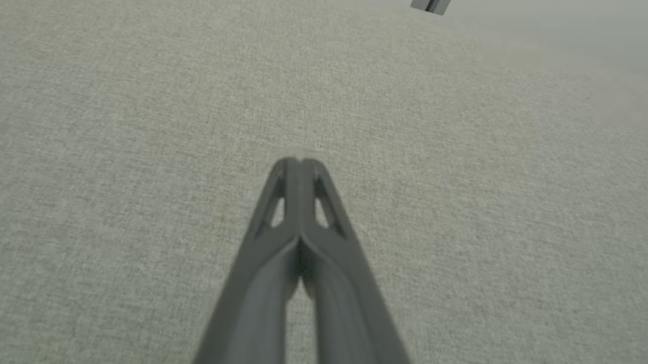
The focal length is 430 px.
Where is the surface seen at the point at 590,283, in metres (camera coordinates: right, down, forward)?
(0.138, 0.052, 0.230)

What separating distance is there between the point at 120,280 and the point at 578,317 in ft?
0.690

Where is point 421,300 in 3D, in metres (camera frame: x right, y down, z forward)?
(0.043, 0.053, 0.199)

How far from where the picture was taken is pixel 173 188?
19.8 cm

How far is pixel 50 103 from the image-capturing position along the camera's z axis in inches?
8.35

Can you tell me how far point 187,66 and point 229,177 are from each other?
0.300 ft

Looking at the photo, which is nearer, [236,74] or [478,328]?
[478,328]

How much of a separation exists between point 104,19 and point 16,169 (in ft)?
0.448

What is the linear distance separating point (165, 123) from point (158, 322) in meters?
0.105

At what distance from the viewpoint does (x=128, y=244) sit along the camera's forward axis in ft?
0.578

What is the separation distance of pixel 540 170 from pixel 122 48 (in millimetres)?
274

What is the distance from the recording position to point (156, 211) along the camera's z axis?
0.620 ft

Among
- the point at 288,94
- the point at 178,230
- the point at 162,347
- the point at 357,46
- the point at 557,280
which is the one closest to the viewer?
the point at 162,347

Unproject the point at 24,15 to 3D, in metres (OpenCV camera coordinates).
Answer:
(-0.193, -0.107, 0.257)

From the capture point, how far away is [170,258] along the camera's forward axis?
0.178 metres

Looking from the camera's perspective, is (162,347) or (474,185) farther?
(474,185)

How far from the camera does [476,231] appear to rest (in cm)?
23.1

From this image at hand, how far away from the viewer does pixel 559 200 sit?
0.263 metres

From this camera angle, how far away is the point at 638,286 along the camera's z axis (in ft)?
0.780

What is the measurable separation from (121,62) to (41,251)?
12.7 cm

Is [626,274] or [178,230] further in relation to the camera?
[626,274]

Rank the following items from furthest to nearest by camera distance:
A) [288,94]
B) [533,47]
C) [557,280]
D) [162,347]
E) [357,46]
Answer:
[533,47], [357,46], [288,94], [557,280], [162,347]

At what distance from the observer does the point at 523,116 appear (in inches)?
12.56
